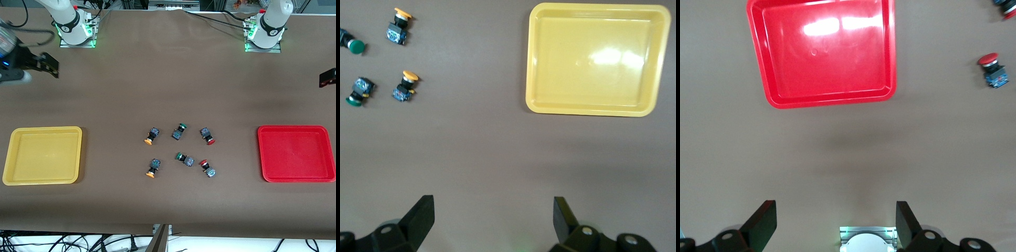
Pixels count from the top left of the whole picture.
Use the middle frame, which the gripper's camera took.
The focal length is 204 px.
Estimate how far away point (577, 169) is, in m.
0.586
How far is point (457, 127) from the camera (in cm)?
57.8
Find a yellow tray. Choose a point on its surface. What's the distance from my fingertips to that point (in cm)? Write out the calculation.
Where the fingertips would meet: at (496, 200), depth ~ 16.4 cm
Yellow tray: at (592, 58), depth ~ 52.4 cm
Ahead = object depth - fingertip depth = 52.4 - 16.4 = 36.0 cm
Right of the fingertips ~ 22.7 cm
Down from the fingertips ~ -23.8 cm
Straight-line distance = sqrt(ahead**2 + right**2 + down**2) = sqrt(36.0**2 + 22.7**2 + (-23.8)**2) = 48.8 cm
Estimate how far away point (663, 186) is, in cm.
58.4
